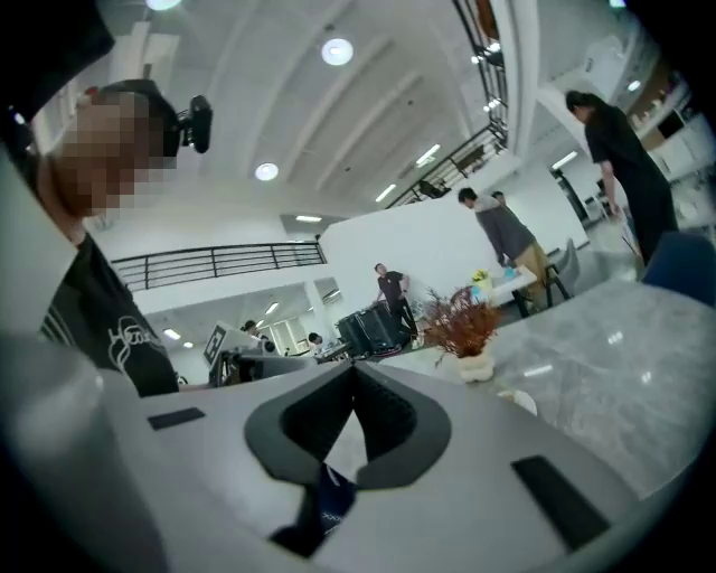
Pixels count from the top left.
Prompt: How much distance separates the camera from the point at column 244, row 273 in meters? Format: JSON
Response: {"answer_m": 3.62}

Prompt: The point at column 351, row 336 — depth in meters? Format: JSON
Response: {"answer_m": 4.00}

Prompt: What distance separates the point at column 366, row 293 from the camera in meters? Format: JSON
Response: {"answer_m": 4.40}

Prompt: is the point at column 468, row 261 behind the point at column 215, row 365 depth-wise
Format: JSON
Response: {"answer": true}

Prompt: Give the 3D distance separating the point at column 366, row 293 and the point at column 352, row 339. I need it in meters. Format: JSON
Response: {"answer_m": 1.22}

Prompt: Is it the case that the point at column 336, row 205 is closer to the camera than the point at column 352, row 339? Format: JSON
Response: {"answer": false}

